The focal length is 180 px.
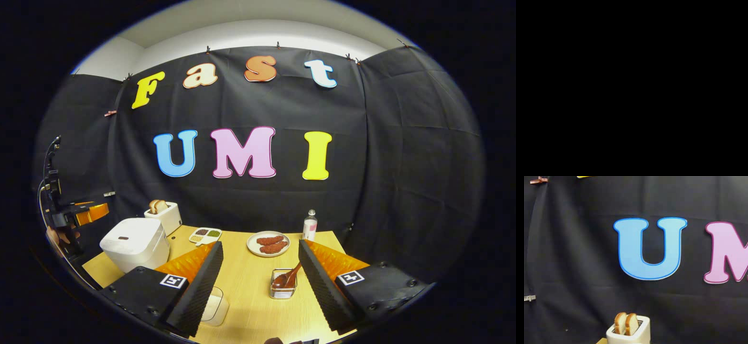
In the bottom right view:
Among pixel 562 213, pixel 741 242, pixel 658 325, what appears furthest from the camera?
pixel 562 213

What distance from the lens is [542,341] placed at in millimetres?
813

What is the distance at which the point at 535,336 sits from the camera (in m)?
0.791

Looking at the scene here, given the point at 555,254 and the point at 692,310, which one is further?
the point at 555,254

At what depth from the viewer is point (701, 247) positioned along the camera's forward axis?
2.315ft

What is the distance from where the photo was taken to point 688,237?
718mm

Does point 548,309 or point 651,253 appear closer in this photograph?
point 651,253

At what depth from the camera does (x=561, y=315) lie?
84.7cm

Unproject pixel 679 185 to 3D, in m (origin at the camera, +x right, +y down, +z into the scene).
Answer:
(0.186, -0.395, 0.723)

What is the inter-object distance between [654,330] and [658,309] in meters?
0.125

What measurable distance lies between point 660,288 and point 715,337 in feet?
1.264

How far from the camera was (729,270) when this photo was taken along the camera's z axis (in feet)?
2.212

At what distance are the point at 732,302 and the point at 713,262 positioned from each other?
227 mm

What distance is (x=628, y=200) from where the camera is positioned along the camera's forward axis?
0.775m

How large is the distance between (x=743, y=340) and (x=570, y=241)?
40.39 inches

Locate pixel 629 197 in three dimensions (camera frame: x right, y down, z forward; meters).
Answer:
(-0.037, -0.331, 0.773)

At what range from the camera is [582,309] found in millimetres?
840

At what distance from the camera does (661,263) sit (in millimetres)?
745

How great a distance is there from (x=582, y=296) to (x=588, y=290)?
2.27 inches

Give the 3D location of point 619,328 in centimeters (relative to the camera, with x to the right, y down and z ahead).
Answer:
(-6.7, 27.1, 56.8)

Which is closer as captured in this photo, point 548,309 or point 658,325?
point 658,325

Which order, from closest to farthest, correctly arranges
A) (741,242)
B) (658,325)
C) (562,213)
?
(741,242), (658,325), (562,213)

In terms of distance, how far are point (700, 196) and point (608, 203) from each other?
0.431m
